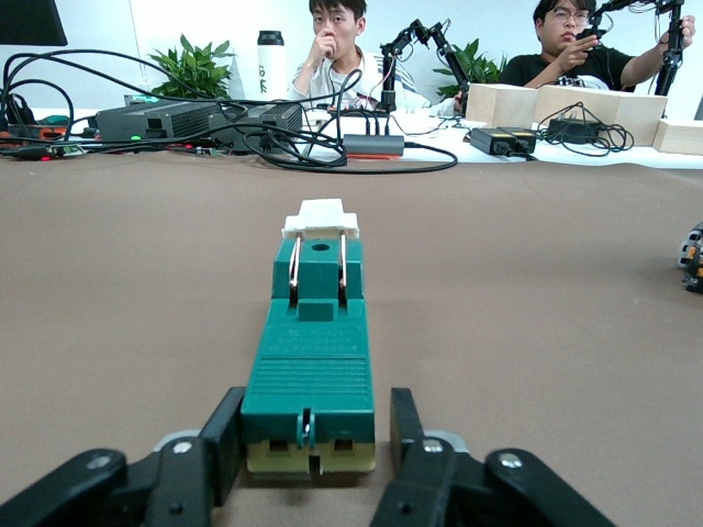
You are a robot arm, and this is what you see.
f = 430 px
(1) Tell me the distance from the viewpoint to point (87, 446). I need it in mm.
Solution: 157 millimeters.
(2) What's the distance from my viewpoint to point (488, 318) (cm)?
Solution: 24.0 centimeters.
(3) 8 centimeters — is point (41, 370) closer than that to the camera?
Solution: No.
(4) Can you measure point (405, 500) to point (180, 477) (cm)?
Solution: 5.3 centimeters.
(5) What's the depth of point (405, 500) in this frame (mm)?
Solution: 87 millimeters.
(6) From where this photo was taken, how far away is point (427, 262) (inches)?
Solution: 12.1 inches.
